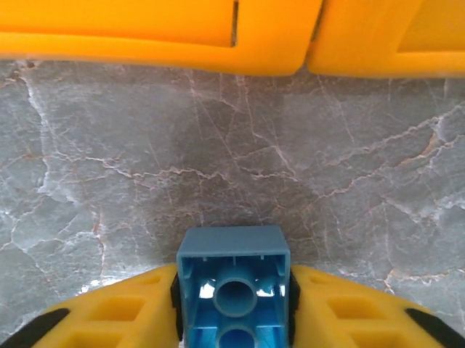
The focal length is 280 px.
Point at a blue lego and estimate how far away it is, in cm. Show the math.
Location: (235, 268)
Opposite edges: (180, 286), (287, 286)
Span in the image = 287 - 180 = 107 px
Actual span ≈ 3.1 cm
Depth = focal length × actual span / span in the image = 280 × 3.1 / 107 = 8.1 cm
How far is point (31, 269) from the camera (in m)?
0.106
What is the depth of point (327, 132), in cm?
9.6
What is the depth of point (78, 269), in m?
0.106
